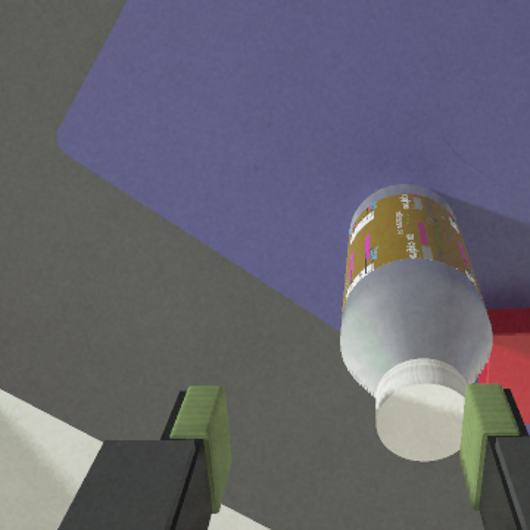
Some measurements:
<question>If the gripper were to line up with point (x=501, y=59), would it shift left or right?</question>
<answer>right</answer>
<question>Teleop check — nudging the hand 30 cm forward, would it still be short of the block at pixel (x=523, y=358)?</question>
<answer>no</answer>
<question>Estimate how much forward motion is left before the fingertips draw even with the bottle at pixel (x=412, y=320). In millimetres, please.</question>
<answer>46</answer>
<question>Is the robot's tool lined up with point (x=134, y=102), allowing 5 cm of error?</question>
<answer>no</answer>
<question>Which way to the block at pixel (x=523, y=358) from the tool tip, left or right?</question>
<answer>right</answer>
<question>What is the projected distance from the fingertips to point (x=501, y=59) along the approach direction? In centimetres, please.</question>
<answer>15.9</answer>
